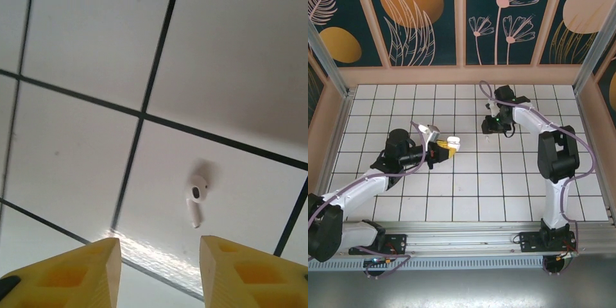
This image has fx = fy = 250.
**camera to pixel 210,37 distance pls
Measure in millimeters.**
138 millimetres.

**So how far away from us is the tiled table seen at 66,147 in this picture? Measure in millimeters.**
178 millimetres.

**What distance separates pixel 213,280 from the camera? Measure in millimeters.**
70 millimetres.

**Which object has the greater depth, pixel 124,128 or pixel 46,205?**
Pixel 46,205.

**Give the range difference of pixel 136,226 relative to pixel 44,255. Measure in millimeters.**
-30 millimetres.

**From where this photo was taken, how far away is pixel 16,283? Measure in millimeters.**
61 millimetres.

